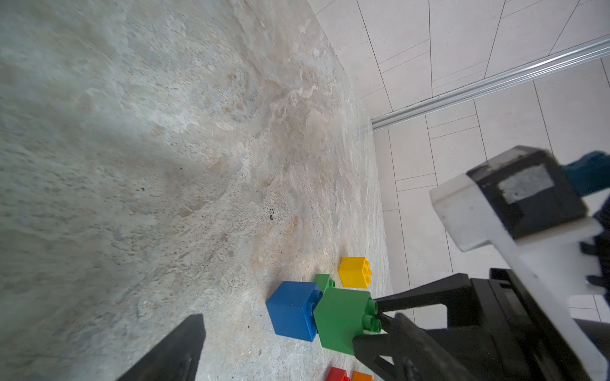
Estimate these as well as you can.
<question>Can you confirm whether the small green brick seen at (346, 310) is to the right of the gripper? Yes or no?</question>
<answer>Yes.</answer>
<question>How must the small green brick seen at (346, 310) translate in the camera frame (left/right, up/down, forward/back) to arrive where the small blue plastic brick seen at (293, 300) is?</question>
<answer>Left 4.1 cm, up 0.3 cm, forward 0.9 cm.</answer>
